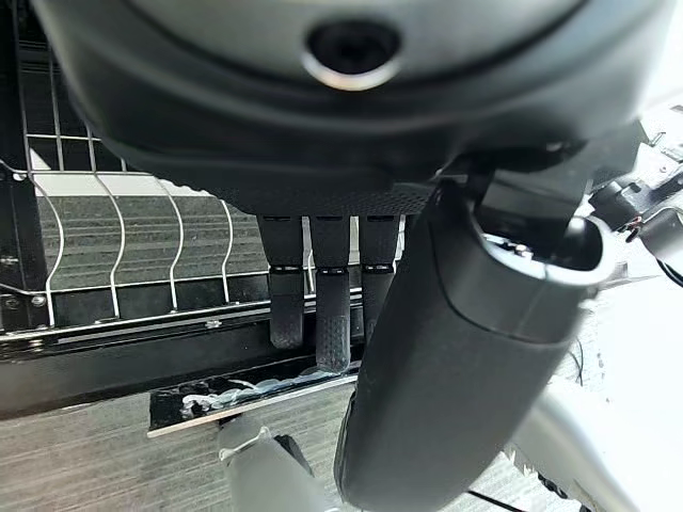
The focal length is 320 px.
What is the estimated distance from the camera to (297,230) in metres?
0.130

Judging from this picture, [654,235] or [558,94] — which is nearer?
[558,94]

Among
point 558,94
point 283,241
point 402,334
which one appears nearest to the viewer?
point 558,94

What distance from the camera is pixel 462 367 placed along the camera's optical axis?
68mm

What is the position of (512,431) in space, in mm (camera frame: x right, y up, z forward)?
(37, -39, 78)

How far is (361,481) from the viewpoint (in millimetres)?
93

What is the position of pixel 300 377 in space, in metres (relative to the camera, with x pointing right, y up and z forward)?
(-0.027, -0.050, 0.151)

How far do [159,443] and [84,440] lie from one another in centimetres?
12.3

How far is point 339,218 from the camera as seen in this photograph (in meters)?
0.115

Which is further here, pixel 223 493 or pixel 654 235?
pixel 223 493

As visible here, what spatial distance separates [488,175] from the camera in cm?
5.9

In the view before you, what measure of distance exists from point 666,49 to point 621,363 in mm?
1665

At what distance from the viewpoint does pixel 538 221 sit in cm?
6.2

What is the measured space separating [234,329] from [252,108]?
0.413ft

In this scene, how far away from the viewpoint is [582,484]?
0.880ft

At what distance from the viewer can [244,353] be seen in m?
0.153

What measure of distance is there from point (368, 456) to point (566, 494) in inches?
12.97

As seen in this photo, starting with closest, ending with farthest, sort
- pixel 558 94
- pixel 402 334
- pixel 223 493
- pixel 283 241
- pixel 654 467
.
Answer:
pixel 558 94 < pixel 402 334 < pixel 283 241 < pixel 654 467 < pixel 223 493

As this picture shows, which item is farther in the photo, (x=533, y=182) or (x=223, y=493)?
(x=223, y=493)

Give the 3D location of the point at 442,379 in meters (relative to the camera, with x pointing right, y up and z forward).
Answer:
(0.018, -0.024, 0.070)

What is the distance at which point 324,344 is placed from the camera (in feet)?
0.444
